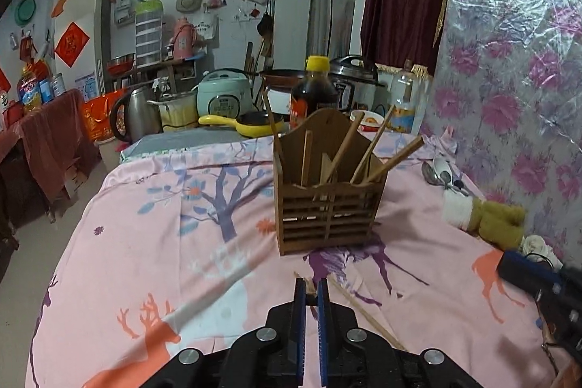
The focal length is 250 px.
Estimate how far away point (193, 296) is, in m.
0.282
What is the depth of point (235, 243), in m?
0.364
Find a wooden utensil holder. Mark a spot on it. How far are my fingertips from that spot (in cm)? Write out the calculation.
Where the fingertips would meet: pixel (311, 288), depth ≈ 13.1 cm
Wooden utensil holder: pixel (322, 213), depth ≈ 33.6 cm
Ahead = object depth - fingertip depth = 33.6 - 13.1 = 20.5 cm
Right of the fingertips ≈ 1.5 cm
Down from the fingertips ≈ -4.8 cm
Total distance = sqrt(ahead^2 + right^2 + down^2) = sqrt(20.5^2 + 1.5^2 + (-4.8)^2) = 21.1 cm
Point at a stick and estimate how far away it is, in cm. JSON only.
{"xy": [417, 142], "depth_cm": 25.9}
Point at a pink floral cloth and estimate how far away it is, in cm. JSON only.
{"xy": [172, 261], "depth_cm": 32.8}
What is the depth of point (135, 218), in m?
0.388
